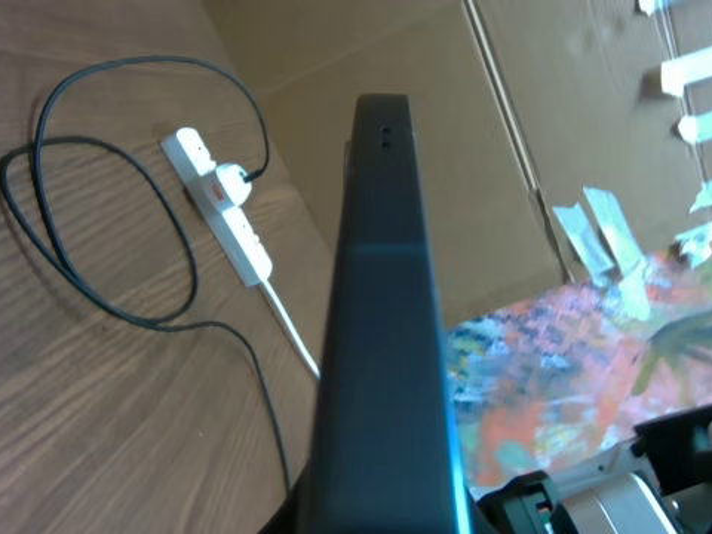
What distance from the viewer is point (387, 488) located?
35 millimetres

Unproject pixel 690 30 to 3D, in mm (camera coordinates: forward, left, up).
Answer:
(819, -601, 426)

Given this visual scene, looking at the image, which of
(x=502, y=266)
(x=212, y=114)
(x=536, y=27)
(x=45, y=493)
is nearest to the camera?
(x=45, y=493)

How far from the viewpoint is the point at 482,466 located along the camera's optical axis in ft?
3.957

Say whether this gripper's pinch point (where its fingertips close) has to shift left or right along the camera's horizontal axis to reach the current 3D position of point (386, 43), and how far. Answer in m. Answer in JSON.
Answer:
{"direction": "right", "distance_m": 0.052}

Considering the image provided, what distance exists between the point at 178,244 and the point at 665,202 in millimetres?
912

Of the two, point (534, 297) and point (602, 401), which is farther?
point (602, 401)

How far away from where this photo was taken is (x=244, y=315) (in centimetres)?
59.6

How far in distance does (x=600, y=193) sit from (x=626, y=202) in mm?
59

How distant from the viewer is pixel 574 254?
98.3 cm

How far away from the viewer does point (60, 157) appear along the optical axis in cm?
41.9

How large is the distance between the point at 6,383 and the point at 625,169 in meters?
0.997

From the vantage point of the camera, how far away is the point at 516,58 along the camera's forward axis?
86.7cm

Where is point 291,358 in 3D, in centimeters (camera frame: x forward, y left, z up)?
(67.0, 8.7, -12.5)

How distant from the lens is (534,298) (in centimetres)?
103.4

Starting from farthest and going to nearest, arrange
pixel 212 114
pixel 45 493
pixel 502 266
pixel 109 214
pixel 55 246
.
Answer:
pixel 502 266 → pixel 212 114 → pixel 109 214 → pixel 55 246 → pixel 45 493

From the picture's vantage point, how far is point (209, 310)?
0.532 meters

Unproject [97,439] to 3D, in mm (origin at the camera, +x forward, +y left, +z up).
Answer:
(346, 180, -121)

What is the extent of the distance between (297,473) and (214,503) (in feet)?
0.518

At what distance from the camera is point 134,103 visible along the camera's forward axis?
1.829 ft

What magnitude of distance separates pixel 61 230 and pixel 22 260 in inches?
1.89

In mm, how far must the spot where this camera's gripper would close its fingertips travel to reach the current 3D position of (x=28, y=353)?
317

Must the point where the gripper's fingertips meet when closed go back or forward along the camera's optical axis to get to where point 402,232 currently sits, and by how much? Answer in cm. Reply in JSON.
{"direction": "back", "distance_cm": 3.9}

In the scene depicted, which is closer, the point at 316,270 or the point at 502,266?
the point at 316,270

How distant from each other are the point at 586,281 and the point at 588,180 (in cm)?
21.8

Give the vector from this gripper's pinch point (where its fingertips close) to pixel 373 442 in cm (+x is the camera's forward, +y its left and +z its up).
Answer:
(-5.7, 0.4, 2.0)

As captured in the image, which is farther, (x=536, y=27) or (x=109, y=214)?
(x=536, y=27)
